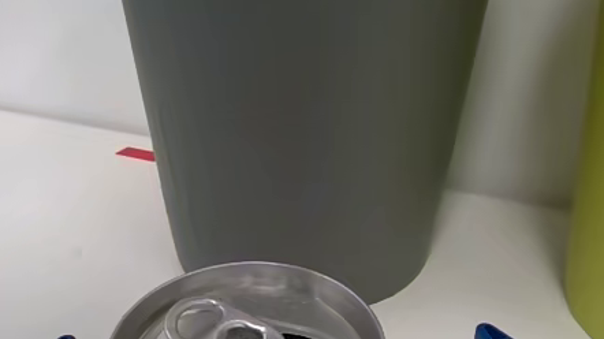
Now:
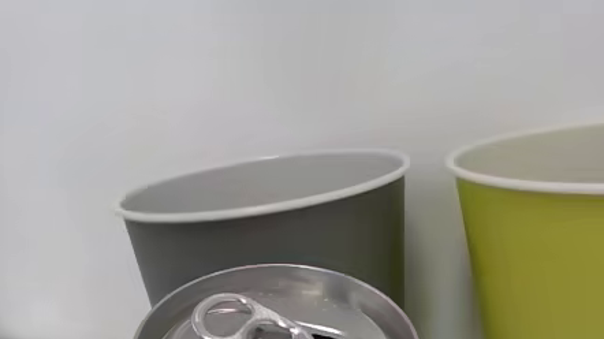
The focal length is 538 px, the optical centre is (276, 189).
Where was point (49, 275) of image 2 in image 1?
[18, 24]
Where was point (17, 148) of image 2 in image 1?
out of view
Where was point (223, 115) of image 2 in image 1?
out of view
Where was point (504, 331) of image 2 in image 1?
out of view
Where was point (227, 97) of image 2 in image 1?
out of view
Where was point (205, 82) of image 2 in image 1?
out of view
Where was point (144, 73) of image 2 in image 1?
out of view
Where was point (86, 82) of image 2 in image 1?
out of view
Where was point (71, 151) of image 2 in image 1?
out of view
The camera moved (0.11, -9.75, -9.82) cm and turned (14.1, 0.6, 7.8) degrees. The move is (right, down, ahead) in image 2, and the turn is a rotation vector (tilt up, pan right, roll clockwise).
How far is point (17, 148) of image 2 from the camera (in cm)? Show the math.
In image 1: out of view, so can't triangulate
Depth by eye ≈ 60.1 cm
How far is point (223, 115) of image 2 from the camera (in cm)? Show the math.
In image 1: out of view, so can't triangulate
Depth by eye ≈ 49.2 cm
